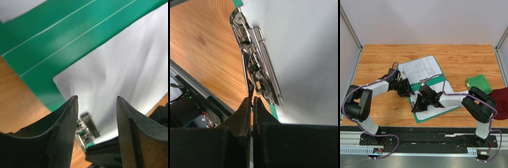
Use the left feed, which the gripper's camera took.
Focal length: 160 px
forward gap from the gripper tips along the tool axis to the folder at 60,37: 25 millimetres
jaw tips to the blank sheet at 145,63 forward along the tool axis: 90 millimetres
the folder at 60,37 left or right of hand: left
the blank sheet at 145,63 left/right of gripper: right
